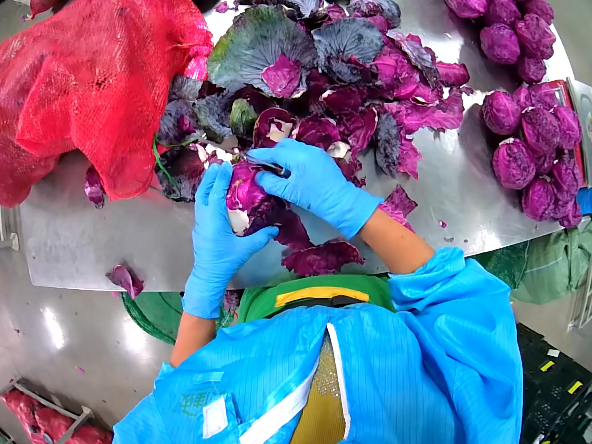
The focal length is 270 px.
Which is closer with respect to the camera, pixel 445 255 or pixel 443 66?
pixel 445 255

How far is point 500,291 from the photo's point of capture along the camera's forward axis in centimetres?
24.3

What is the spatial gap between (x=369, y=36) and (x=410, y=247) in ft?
1.108

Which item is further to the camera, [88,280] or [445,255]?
[88,280]

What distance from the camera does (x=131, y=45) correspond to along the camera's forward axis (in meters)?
0.289

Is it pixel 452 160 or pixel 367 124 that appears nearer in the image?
pixel 367 124

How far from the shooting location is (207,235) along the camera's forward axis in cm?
34.2

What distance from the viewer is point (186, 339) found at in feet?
1.125

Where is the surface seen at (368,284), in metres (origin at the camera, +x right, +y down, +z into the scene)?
(0.120, 0.104, 0.433)

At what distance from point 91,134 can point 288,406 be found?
355 mm

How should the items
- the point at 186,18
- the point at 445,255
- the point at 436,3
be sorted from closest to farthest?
the point at 445,255
the point at 186,18
the point at 436,3

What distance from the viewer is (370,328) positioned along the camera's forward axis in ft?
0.763

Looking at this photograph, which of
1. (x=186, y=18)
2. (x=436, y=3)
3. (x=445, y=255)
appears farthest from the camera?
(x=436, y=3)

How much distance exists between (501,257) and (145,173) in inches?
46.66

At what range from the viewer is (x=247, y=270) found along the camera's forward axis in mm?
639

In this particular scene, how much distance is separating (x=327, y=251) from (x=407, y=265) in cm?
17.0

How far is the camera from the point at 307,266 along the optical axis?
0.467 m

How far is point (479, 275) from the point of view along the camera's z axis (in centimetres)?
26.9

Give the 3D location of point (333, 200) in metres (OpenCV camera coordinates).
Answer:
(0.042, -0.024, 0.310)

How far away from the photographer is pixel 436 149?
0.468m

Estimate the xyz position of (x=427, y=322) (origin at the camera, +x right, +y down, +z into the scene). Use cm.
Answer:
(14.6, 11.0, 26.0)

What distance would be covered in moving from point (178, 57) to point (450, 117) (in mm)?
526

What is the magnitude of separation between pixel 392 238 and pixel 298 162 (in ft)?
0.480
